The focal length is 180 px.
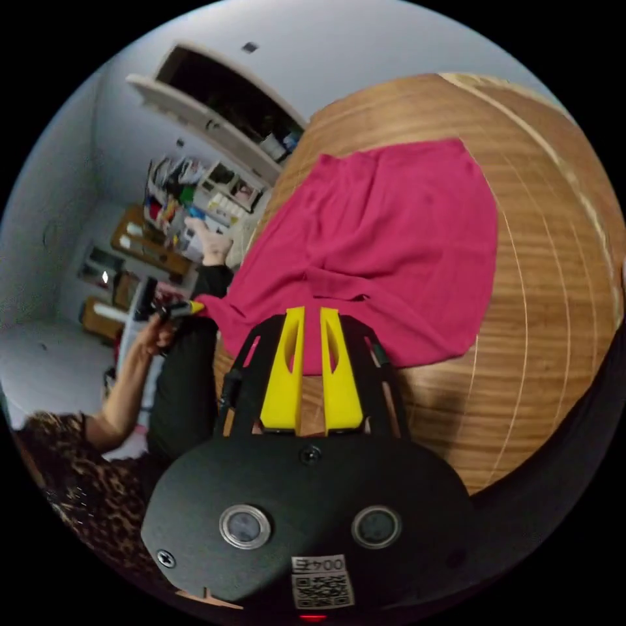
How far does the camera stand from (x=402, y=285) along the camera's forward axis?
0.228 meters

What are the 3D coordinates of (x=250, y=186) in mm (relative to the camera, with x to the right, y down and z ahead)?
(-971, -2004, 2268)

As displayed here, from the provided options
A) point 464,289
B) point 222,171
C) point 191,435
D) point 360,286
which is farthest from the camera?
point 222,171

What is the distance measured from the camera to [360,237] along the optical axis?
0.897 feet

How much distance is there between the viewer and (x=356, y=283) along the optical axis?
260 mm

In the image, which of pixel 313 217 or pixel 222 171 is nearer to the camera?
pixel 313 217

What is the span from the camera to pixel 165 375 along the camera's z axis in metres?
0.404

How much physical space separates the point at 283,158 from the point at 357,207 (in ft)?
10.984

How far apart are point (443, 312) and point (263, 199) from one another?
2937 millimetres

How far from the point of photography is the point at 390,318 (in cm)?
22.4

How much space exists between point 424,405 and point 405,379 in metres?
0.041

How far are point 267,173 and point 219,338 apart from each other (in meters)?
2.425

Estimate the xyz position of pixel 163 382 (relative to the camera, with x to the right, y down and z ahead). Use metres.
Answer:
(-0.430, 0.185, 0.397)

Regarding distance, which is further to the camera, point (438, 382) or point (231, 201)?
point (231, 201)

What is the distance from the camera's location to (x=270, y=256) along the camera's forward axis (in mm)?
444

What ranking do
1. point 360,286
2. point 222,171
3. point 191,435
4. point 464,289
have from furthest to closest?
point 222,171, point 191,435, point 360,286, point 464,289

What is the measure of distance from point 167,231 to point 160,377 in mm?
2921

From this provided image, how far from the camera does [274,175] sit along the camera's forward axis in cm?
188.1

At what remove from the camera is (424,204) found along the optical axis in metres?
0.231

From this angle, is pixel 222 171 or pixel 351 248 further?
pixel 222 171

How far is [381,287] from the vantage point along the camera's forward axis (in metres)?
0.237

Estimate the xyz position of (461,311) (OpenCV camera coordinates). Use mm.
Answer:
(172, -7, 171)

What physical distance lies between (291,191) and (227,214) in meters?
2.478
